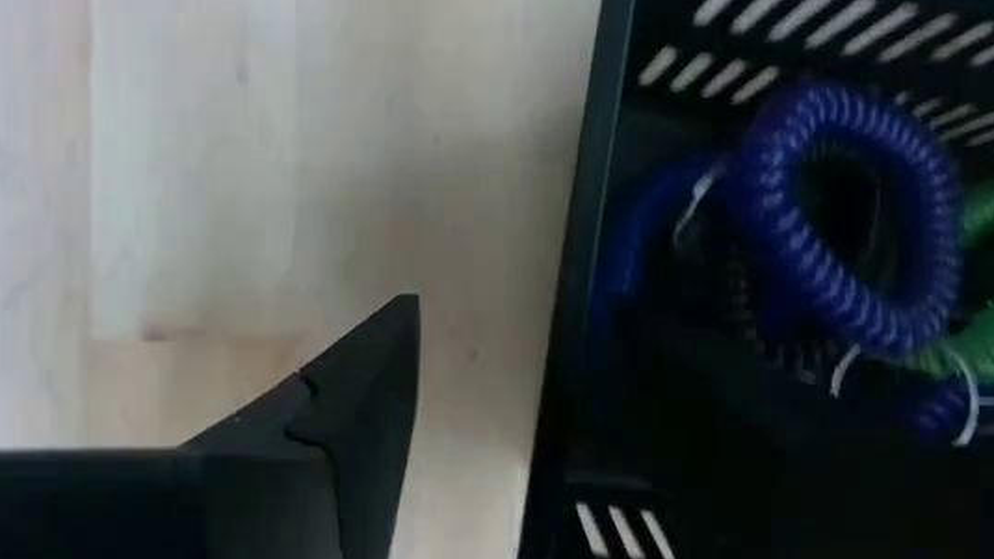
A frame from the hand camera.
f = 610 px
On which side should I place a label so it sits over the black basket seen at (727,470), right or left?
[A] left
[B] right
B
To find the purple coil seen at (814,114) in a copy of this photo flipped top-to-bottom, should you look on the left or right?
[A] right
[B] left
A
Does the left side of the frame lie nearer to the purple coil than the right side does?
[A] no
[B] yes
A
